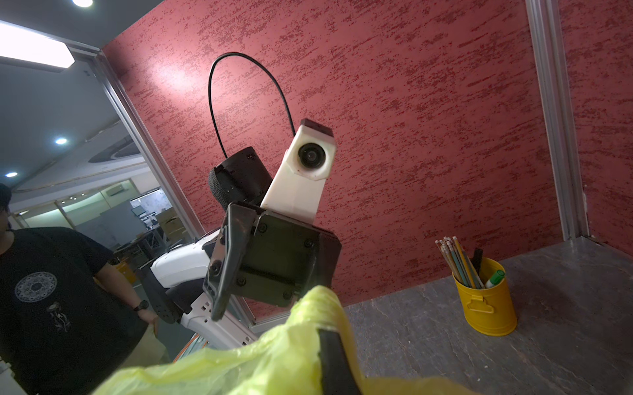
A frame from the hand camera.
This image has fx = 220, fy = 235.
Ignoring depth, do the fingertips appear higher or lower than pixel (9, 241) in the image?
lower
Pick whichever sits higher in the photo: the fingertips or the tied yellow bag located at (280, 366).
the fingertips
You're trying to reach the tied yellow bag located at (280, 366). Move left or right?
left
